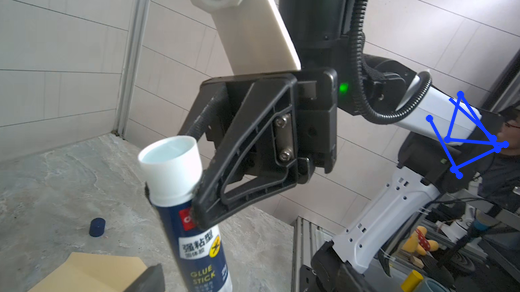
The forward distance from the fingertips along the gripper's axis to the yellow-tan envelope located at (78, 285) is 17.4 centimeters.
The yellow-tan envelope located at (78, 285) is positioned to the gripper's left.
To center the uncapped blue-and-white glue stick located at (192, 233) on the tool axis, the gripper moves 2.4 centimeters left and 1.2 centimeters up.
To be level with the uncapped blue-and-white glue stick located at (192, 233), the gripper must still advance 1.1 centimeters.
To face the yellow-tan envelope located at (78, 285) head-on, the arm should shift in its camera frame down.
